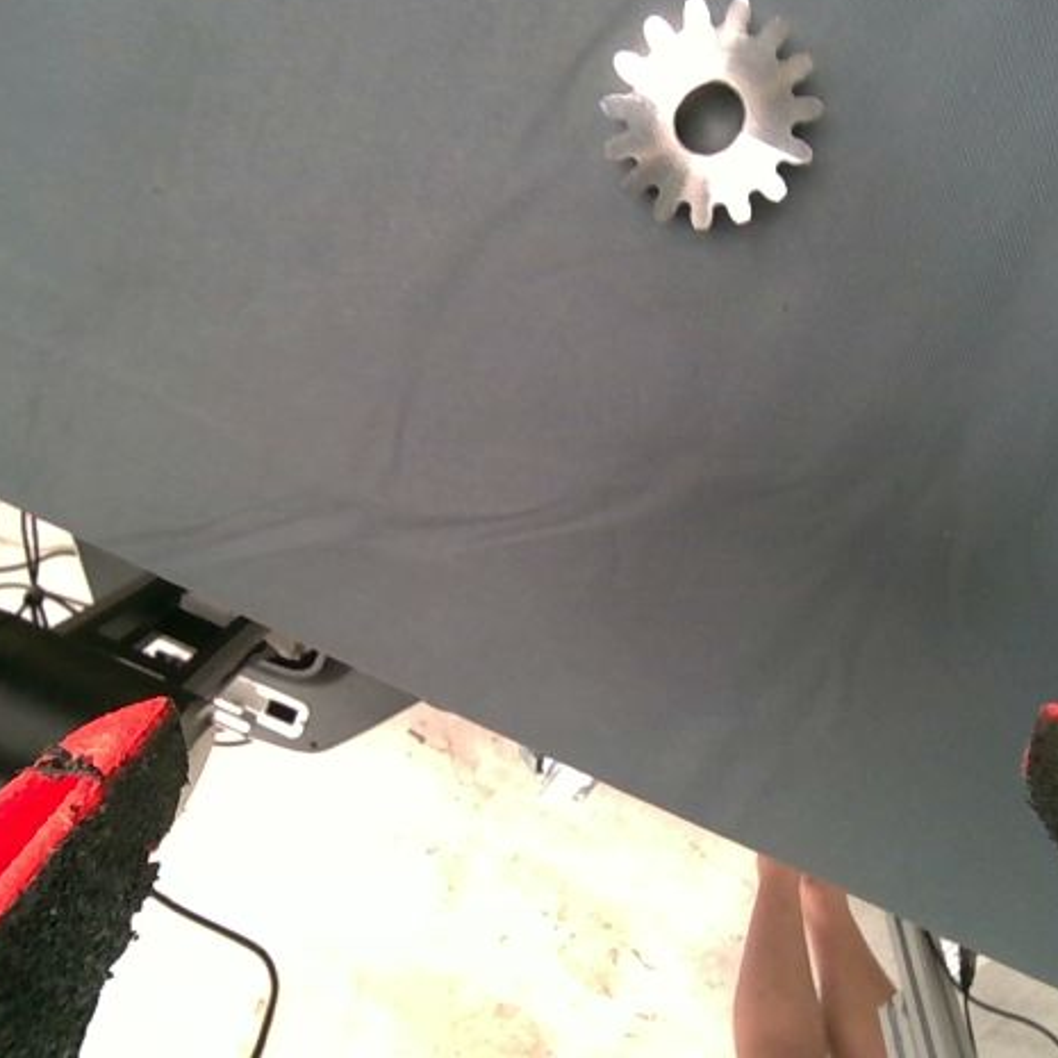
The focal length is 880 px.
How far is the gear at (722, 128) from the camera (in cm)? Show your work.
Physical size: about 4.8 cm
Endpoints: (649, 20), (769, 199)
Apparent size = sqrt((769 - 649)^2 + (199 - 20)^2) = 216 px
Distance = focal length * physical size / apparent size = 880 * 4.8 / 216 = 19.6 cm
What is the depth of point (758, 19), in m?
0.211
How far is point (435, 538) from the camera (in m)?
0.294
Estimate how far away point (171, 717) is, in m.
0.093
